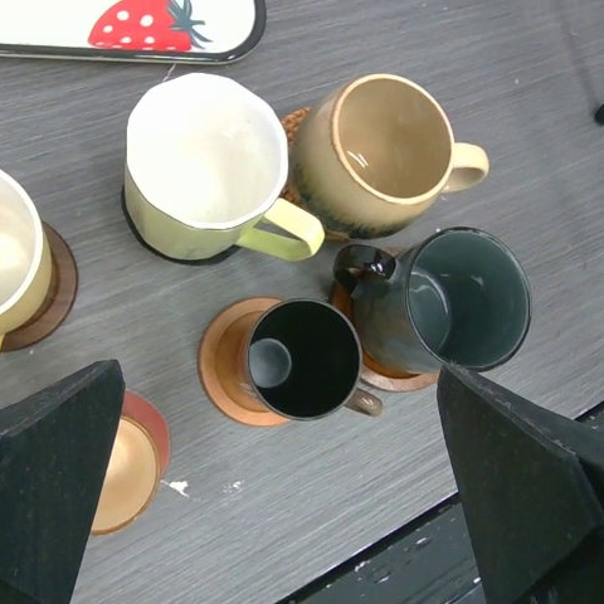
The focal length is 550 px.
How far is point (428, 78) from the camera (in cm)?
46.2
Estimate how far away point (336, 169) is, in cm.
31.9
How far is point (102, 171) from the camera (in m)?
0.369
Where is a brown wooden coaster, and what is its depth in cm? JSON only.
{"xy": [63, 296], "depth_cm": 34.3}
